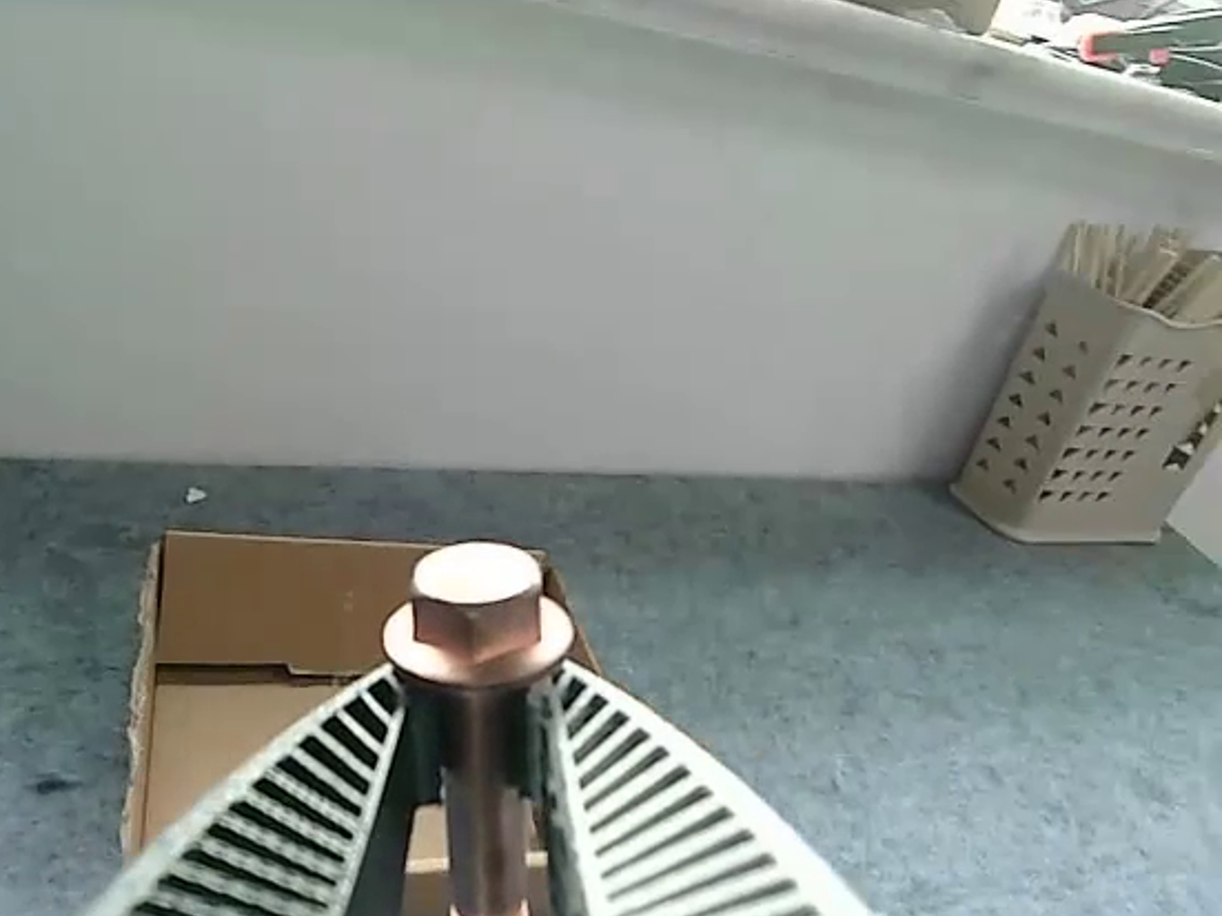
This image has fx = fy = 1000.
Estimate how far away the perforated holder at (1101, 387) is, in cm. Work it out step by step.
Actual size ≈ 15.2 cm
Edges: (1050, 540), (1156, 315)
Size in the image = √((1156 − 1050)² + (540 − 315)²) = 249 px
Distance = focal length × actual size ÷ size in the image = 1000 × 15.2 ÷ 249 = 61.0 cm
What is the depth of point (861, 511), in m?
0.626
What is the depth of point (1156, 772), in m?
0.463
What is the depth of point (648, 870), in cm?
8.9
